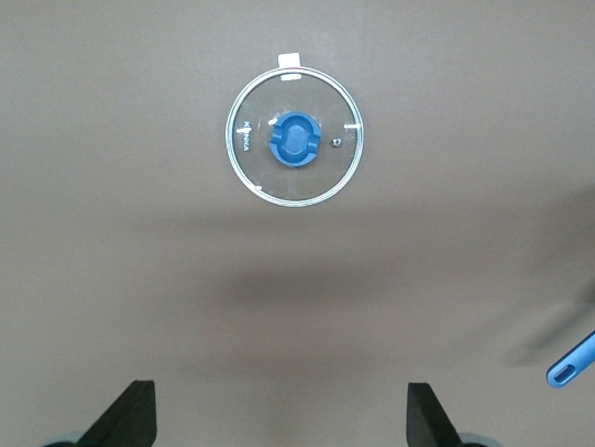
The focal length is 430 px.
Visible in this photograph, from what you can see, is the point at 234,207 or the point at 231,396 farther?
the point at 231,396

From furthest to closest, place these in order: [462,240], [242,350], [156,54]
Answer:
1. [242,350]
2. [462,240]
3. [156,54]

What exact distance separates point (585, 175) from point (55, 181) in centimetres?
68.5

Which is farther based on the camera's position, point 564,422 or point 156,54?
point 564,422

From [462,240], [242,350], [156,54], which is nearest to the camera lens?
[156,54]

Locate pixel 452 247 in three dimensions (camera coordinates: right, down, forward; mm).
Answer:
(210, 32, 570)

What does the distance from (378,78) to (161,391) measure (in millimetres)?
526

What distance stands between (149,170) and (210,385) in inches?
12.56

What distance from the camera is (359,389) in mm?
622

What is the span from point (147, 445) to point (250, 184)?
42.1 cm

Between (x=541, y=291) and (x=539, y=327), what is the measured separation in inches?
2.24

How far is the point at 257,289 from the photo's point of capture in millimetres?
583

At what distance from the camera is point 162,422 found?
63.4 centimetres

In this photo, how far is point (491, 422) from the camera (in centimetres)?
63.9

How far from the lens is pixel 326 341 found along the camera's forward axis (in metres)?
0.603

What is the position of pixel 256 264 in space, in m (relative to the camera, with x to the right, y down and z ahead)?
(-0.054, 0.056, 0.575)

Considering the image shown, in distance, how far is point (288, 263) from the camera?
57.5cm

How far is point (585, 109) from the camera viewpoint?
0.526 metres

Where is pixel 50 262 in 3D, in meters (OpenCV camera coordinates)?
(-0.329, 0.052, 0.573)

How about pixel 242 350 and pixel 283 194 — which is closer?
pixel 283 194

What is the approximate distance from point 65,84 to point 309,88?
292 mm

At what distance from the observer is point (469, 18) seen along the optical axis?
1.636ft

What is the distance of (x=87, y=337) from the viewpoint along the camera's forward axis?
1.971 feet
